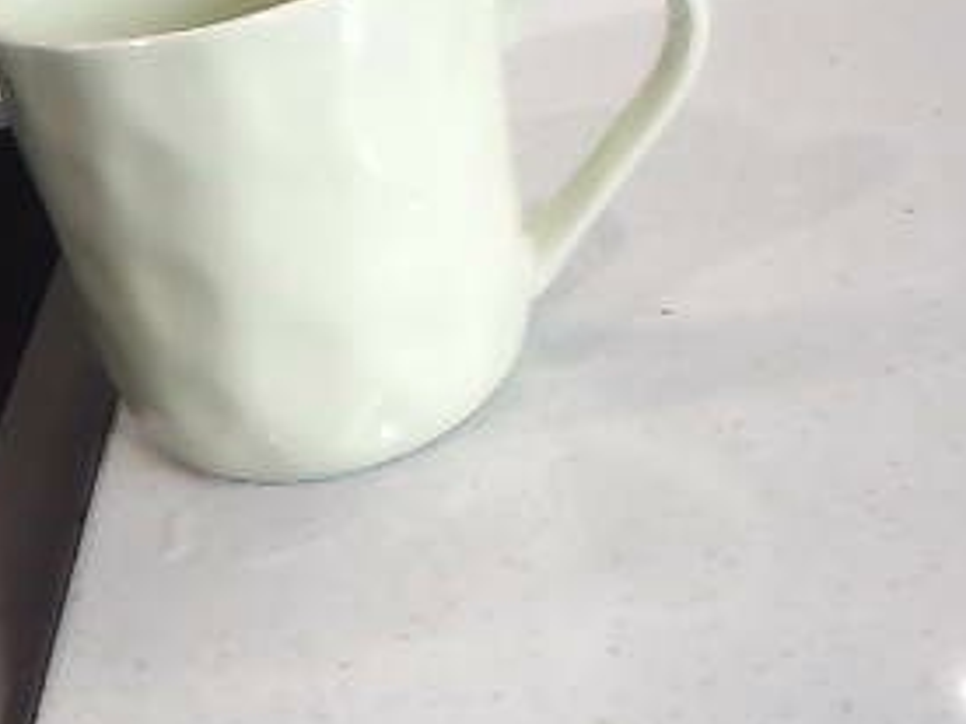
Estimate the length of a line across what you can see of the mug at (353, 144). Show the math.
Real size ≈ 12.2 cm
Edges: (67, 258), (702, 6)
Size in pixels = √((702 − 67)² + (258 − 6)²) = 683 px
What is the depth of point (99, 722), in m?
0.25
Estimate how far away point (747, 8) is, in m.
0.44
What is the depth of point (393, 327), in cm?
27.9
